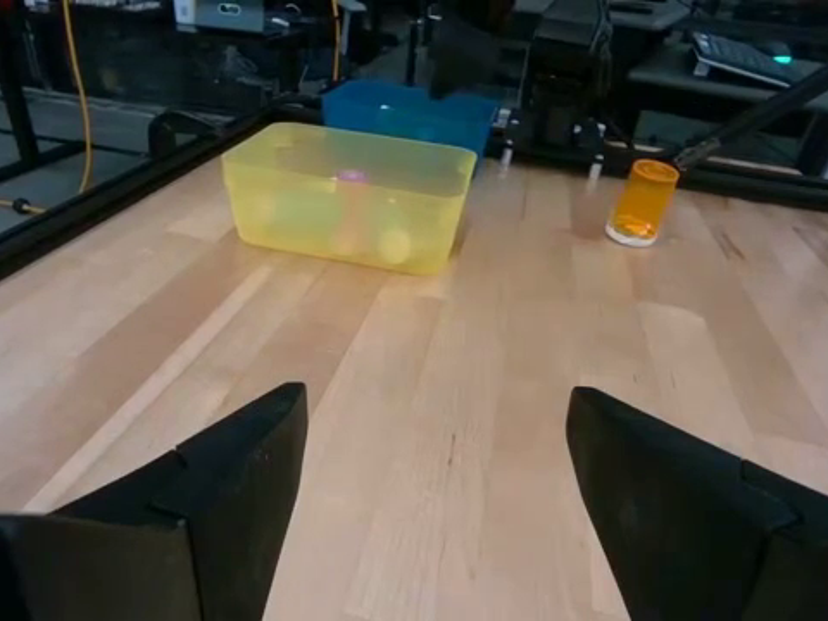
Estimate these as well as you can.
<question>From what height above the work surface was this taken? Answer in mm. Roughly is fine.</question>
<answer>about 218 mm</answer>
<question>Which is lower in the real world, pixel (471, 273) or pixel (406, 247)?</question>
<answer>pixel (471, 273)</answer>
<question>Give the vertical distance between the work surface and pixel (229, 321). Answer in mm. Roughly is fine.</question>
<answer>about 0 mm</answer>
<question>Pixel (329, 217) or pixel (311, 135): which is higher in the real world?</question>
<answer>pixel (311, 135)</answer>
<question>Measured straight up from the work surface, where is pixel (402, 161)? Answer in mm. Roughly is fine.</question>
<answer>about 54 mm</answer>
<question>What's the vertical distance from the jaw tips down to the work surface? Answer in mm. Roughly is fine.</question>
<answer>about 143 mm</answer>
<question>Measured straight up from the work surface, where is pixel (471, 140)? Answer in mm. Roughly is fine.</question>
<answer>about 55 mm</answer>
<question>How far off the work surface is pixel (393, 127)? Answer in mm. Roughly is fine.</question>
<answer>about 57 mm</answer>
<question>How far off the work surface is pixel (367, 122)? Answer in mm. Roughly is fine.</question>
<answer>about 57 mm</answer>
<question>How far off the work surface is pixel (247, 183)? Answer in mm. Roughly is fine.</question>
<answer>about 58 mm</answer>
